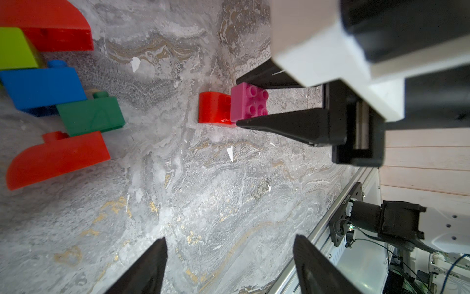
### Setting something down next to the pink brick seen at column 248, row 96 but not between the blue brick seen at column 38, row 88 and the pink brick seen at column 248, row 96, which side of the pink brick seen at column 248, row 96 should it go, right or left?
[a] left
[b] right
b

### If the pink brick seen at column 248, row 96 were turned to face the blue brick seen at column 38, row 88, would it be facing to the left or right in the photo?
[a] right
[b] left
b

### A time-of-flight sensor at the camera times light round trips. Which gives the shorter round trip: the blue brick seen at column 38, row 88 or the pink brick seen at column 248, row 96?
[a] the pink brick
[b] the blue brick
b

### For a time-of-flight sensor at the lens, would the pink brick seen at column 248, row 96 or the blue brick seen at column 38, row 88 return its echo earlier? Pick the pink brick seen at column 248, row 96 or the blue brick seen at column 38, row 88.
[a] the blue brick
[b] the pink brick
a

